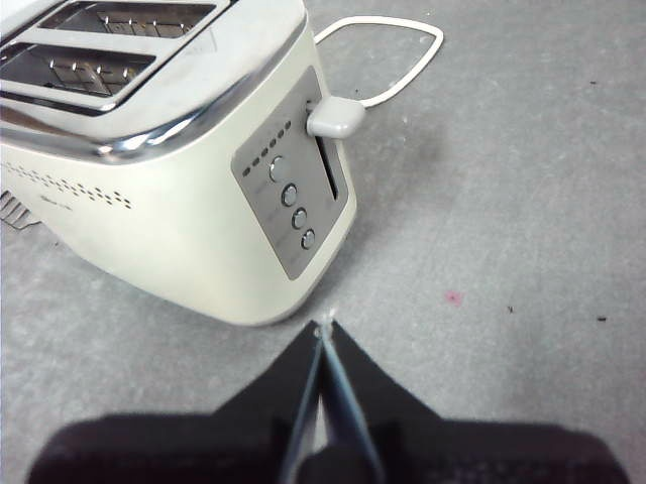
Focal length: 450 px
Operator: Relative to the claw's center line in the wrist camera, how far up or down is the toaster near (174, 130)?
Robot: Up 4.5 centimetres.
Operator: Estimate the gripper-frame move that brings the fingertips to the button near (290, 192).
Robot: Left 2.3 centimetres, then up 0.3 centimetres, then forward 14.1 centimetres.
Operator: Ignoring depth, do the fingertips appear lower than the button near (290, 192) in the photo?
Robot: Yes.
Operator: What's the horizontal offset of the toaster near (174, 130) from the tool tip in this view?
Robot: Left 6.8 centimetres.
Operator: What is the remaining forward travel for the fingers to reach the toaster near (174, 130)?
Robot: Roughly 8.9 centimetres.
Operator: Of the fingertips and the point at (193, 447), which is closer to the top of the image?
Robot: The fingertips.
